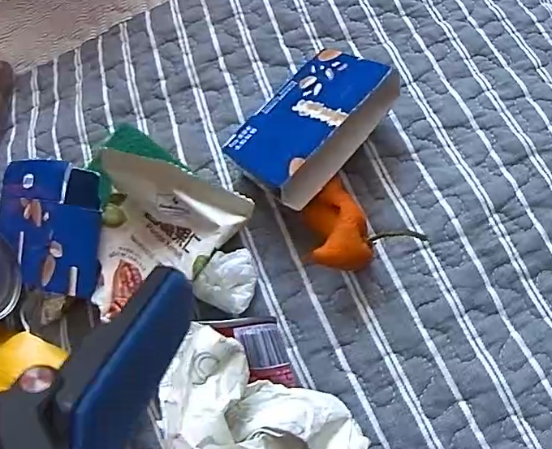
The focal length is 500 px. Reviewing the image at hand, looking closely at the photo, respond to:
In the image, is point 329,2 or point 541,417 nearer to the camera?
point 541,417

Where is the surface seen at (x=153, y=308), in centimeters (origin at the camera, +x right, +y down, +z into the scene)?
(-2.6, 1.8, 10.4)

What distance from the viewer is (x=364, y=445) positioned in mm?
194

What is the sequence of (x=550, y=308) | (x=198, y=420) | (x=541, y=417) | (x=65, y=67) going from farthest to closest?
(x=65, y=67) → (x=550, y=308) → (x=541, y=417) → (x=198, y=420)

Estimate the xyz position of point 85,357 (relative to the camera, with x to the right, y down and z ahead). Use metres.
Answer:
(-0.037, 0.026, 0.089)

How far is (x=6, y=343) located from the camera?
0.254 m

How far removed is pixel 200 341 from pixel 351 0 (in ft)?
0.831

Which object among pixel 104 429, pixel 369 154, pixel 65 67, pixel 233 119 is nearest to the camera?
pixel 104 429

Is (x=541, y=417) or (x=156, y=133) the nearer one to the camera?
(x=541, y=417)

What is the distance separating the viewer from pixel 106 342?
9.4 cm

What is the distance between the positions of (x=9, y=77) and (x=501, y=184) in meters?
0.366

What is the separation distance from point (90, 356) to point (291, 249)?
0.623 ft

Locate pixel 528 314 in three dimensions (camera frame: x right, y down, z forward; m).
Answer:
(0.129, 0.052, 0.237)

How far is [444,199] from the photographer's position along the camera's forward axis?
0.867ft

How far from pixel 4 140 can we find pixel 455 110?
32.3 centimetres

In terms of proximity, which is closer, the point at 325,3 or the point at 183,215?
the point at 183,215

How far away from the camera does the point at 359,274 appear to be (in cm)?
26.1

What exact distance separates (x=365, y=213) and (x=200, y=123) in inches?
4.73

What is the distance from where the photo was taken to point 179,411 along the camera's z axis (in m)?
0.171

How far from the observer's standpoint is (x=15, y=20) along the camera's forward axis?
1.250 ft

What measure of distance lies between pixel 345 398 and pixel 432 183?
128mm

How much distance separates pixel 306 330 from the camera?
256mm

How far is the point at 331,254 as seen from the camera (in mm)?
237
